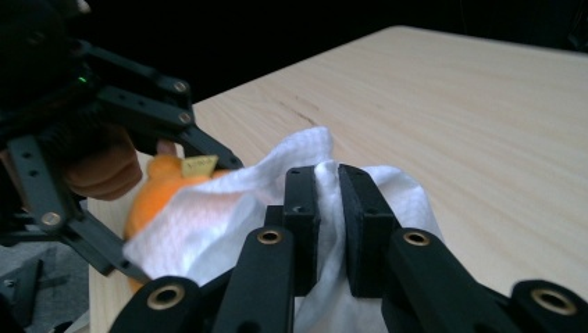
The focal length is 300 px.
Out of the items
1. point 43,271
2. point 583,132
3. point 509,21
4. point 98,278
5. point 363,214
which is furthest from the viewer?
point 509,21

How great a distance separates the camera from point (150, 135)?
0.16 m

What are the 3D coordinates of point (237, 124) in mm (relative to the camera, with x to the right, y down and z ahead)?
(-77, -57, 406)

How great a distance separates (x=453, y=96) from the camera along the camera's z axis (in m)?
0.36

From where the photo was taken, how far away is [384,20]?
40.35 inches

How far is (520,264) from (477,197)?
0.06 meters

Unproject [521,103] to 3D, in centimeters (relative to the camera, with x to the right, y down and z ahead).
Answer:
(25.0, -6.9, 32.8)

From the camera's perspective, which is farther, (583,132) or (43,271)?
(43,271)

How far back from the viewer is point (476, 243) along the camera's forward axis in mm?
208

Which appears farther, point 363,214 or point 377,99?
point 377,99

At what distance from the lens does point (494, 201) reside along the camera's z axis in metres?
0.23

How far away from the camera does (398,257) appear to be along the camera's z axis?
0.06 meters

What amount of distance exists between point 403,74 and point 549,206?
27.2 centimetres

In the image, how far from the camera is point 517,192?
0.23m

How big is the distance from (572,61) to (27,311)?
155.7 cm

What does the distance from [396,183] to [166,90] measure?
0.434 feet

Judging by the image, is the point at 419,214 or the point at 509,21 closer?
the point at 419,214

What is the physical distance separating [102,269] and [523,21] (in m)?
1.69

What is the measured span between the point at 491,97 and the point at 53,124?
40.4 centimetres

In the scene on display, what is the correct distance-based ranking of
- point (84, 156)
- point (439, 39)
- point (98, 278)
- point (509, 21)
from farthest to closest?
1. point (509, 21)
2. point (439, 39)
3. point (98, 278)
4. point (84, 156)

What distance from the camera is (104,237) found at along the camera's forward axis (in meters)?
0.12

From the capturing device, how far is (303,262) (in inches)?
2.91

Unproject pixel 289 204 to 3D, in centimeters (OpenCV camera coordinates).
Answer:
(-0.1, 1.0, 7.6)
